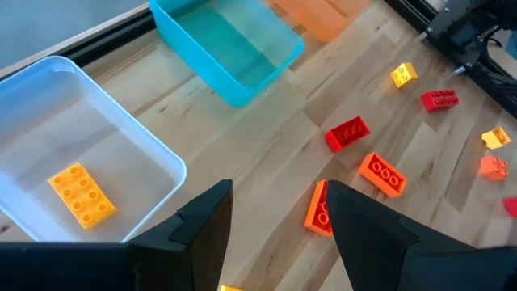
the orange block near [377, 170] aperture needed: 3.9 cm
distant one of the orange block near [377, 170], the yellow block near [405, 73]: the yellow block
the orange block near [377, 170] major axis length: 7.1 cm
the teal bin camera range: 41.5 cm
